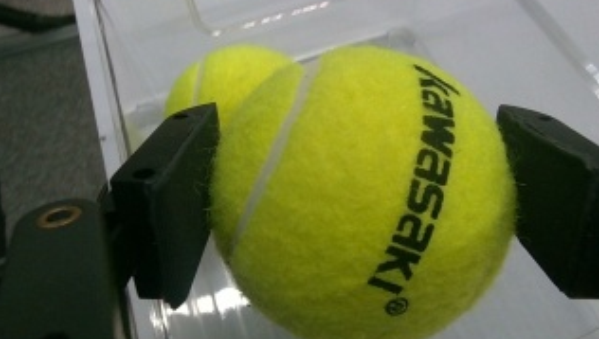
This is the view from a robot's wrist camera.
Which sits closer to the camera, the surface at (279, 169) or the surface at (546, 63), in this frame?
surface at (279, 169)
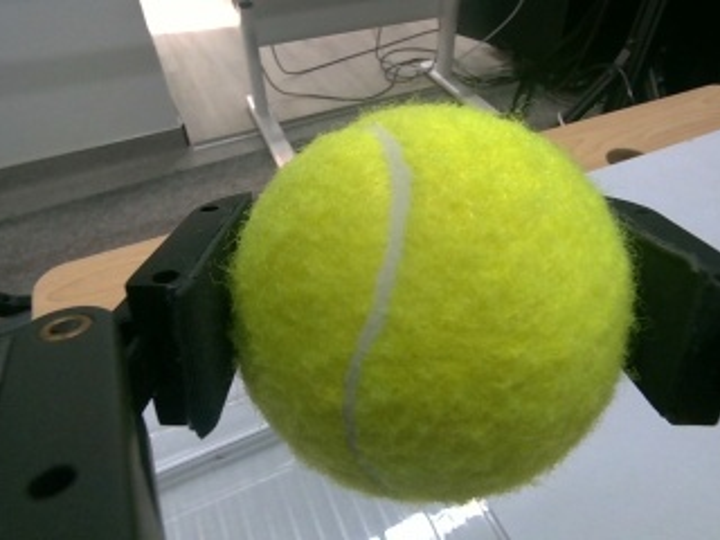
Which sits closer to the camera, the surface at (210, 43) or the surface at (381, 381), in this frame?
surface at (381, 381)
